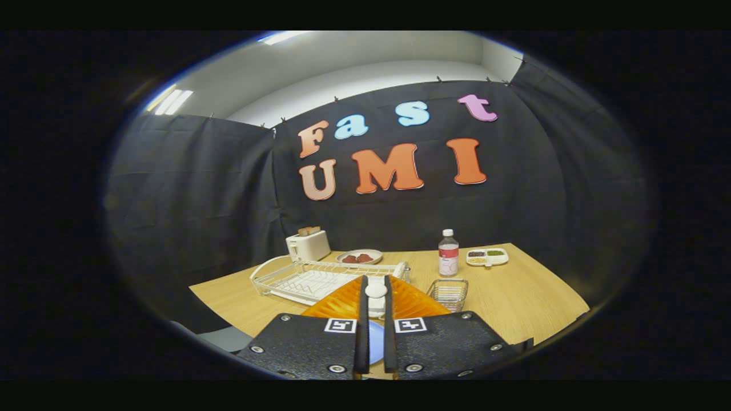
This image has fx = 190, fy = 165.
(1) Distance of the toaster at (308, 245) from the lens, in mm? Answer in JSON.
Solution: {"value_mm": 741}
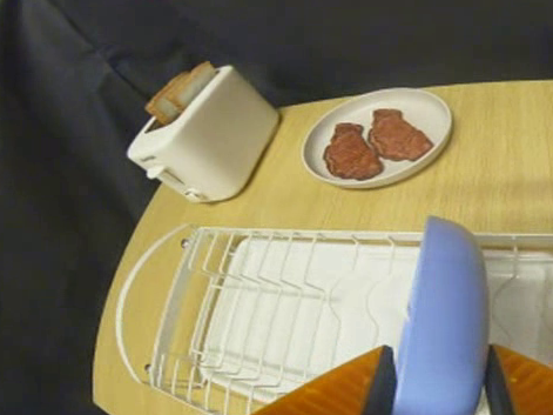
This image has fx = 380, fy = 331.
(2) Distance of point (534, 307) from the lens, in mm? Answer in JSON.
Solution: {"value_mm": 251}
